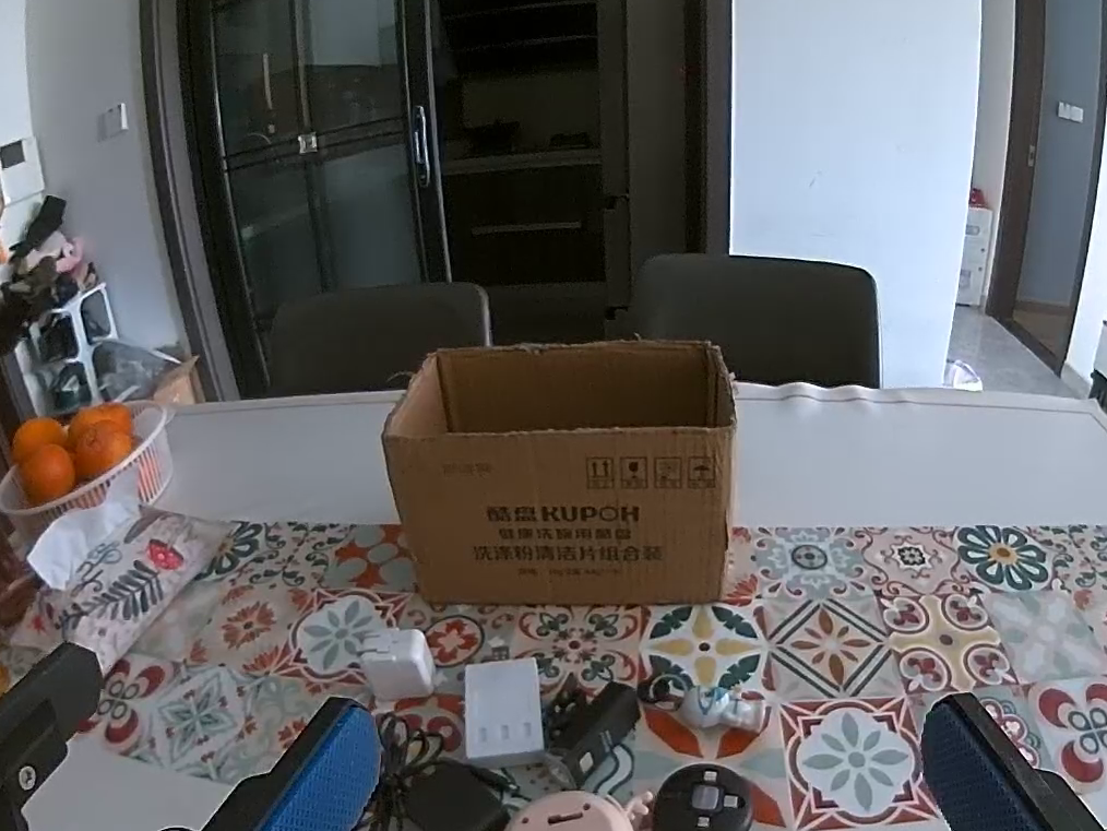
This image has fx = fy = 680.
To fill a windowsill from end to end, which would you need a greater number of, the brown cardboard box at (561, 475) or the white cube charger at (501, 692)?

the white cube charger

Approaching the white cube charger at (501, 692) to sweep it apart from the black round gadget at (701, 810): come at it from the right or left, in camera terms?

right

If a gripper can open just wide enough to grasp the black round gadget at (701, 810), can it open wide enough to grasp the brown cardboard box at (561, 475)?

no

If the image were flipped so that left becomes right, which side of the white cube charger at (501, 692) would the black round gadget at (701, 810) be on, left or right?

left

